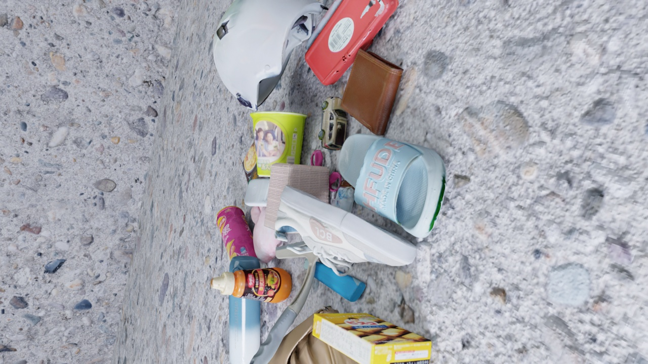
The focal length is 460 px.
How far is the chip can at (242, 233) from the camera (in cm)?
105.2
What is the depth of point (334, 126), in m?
0.760
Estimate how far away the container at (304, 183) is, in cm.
78.7
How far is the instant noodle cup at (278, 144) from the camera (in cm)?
90.4
